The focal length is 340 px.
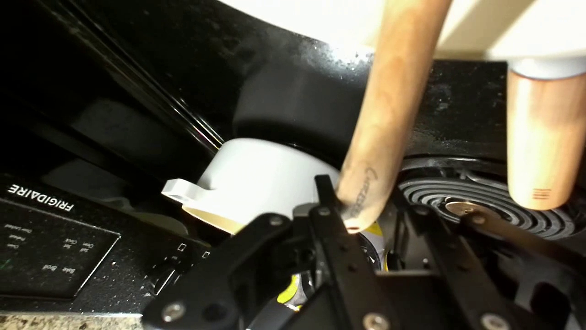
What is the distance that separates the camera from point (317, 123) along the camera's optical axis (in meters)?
0.360

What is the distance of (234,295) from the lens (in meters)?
0.092

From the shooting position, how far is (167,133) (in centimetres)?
46.1

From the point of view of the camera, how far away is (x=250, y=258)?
3.96 inches

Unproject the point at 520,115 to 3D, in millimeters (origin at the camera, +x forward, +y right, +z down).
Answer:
(148, 99, -22)

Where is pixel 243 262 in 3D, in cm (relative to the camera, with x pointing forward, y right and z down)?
(9.8, -1.5, 2.8)

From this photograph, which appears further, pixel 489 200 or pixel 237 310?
pixel 489 200

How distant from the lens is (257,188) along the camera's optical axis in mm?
381

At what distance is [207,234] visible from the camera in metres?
0.597

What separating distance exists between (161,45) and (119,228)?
0.235 m

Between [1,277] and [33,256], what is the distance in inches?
1.16

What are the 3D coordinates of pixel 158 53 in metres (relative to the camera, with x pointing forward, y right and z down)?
(0.337, -0.137, -0.113)

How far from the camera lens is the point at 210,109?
432 mm

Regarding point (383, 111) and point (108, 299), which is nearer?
point (383, 111)

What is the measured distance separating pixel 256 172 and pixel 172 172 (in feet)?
0.575

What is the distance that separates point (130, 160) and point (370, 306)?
1.384 ft

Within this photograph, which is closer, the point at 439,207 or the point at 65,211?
the point at 65,211

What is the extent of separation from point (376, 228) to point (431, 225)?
20.72 inches

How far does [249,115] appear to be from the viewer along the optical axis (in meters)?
0.407

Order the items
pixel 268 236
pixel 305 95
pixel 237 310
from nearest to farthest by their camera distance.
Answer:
1. pixel 237 310
2. pixel 268 236
3. pixel 305 95

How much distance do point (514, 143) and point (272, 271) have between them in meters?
0.141

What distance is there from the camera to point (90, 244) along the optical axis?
39.5 centimetres

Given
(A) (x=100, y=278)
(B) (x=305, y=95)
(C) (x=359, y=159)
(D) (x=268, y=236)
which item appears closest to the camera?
(D) (x=268, y=236)
